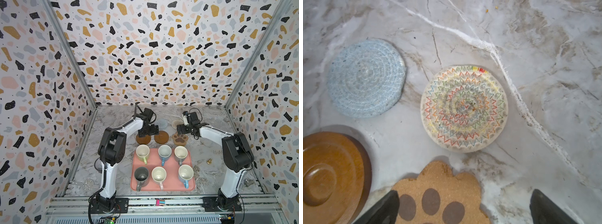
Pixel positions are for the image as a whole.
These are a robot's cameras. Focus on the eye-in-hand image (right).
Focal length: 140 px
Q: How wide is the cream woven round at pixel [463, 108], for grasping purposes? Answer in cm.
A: 10.6
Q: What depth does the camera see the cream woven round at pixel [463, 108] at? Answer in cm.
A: 16.9
